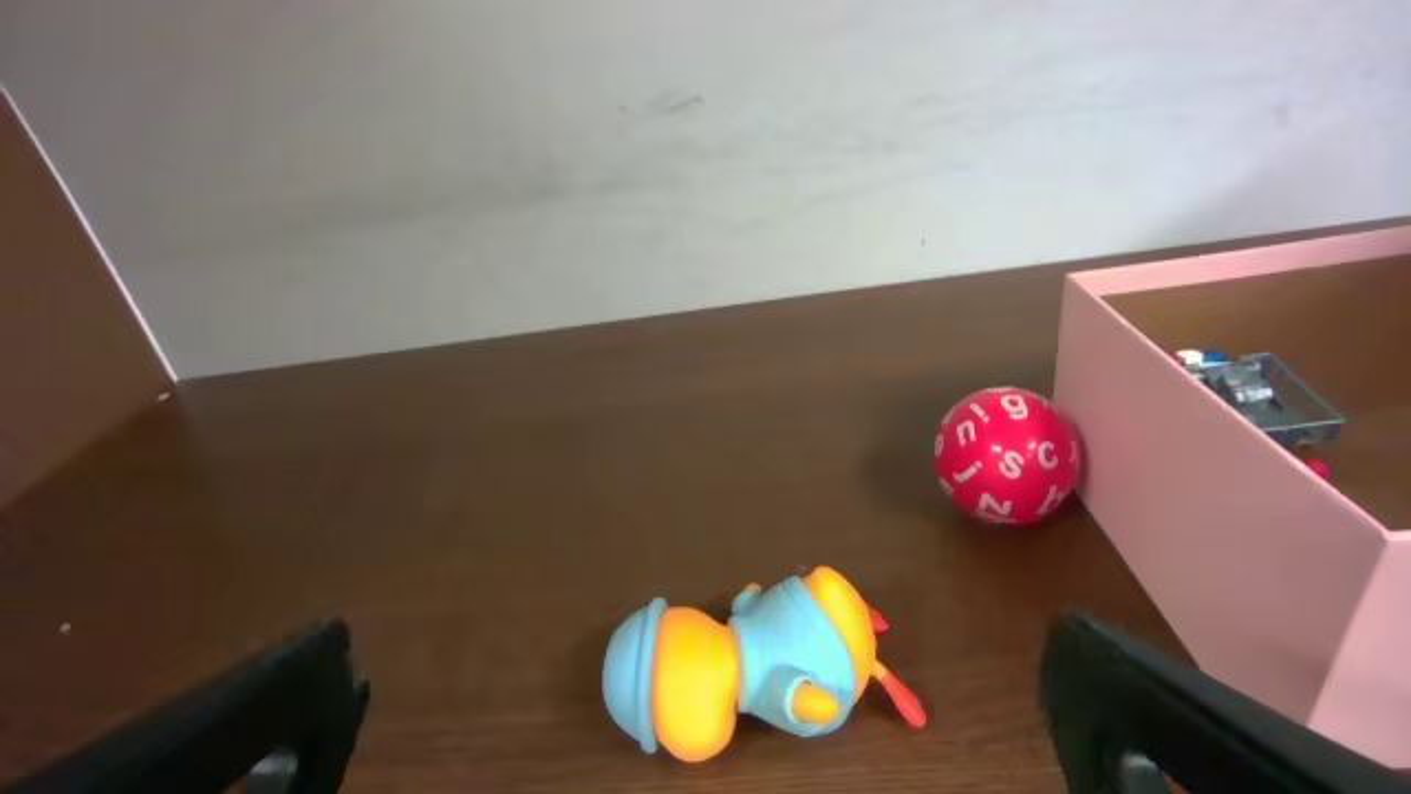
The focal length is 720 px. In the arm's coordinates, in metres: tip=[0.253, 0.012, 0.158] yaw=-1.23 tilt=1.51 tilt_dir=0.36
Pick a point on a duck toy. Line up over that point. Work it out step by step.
Duck toy: at (781, 664)
Spot straight below the gripper: below the image
Offset right in the image ~ 0.006 m
Offset up in the image ~ 0.105 m
Image right, in the arm's axes = (cos(yaw), sin(yaw)) = (cos(-1.23), sin(-1.23)) = (0.334, -0.942)
Image up, in the arm's axes = (-sin(yaw), cos(yaw)) = (0.942, 0.334)
Move = offset right * image right + offset up * image up = 0.006 * (0.334, -0.942) + 0.105 * (0.942, 0.334) = (0.101, 0.029) m
Goal = tip + move = (0.253, 0.012) + (0.101, 0.029) = (0.354, 0.041) m
Length of the move = sqrt(0.101**2 + 0.029**2) = 0.105 m
Lined up already (within 0.02 m)? 0.105 >= 0.02, so no
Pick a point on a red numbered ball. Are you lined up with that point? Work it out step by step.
Red numbered ball: at (1006, 440)
Spot straight below the gripper: below the image
Offset right in the image ~ 0.116 m
Offset up in the image ~ 0.203 m
Image right, in the arm's axes = (cos(yaw), sin(yaw)) = (cos(-1.23), sin(-1.23)) = (0.334, -0.942)
Image up, in the arm's axes = (-sin(yaw), cos(yaw)) = (0.942, 0.334)
Move = offset right * image right + offset up * image up = 0.116 * (0.334, -0.942) + 0.203 * (0.942, 0.334) = (0.230, -0.041) m
Goal = tip + move = (0.253, 0.012) + (0.230, -0.041) = (0.483, -0.029) m
Length of the move = sqrt(0.230**2 + (-0.041)**2) = 0.234 m
Lined up (within 0.02 m)? 0.234 >= 0.02, so no
